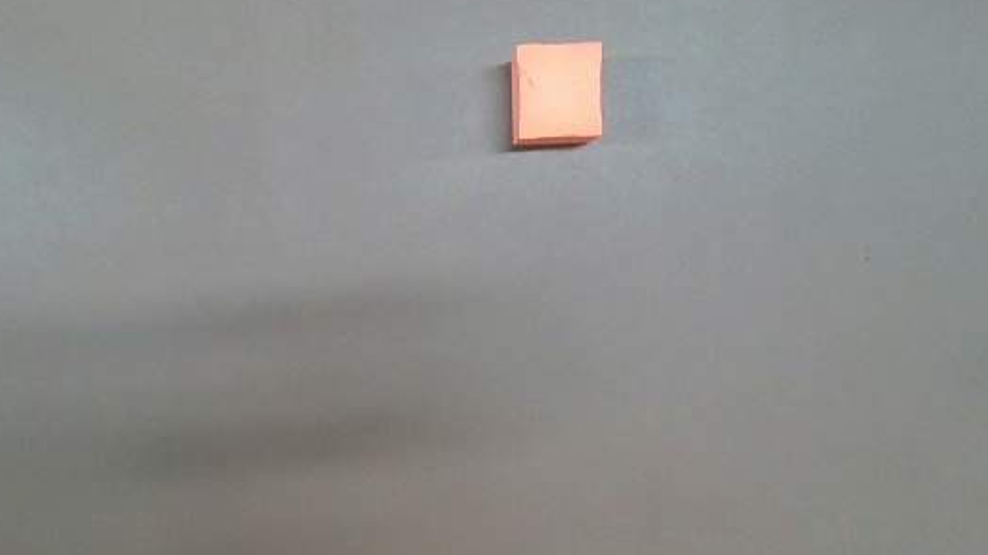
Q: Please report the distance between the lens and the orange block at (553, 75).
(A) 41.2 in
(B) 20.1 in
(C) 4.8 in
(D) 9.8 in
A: B
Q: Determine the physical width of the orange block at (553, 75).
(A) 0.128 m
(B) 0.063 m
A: B
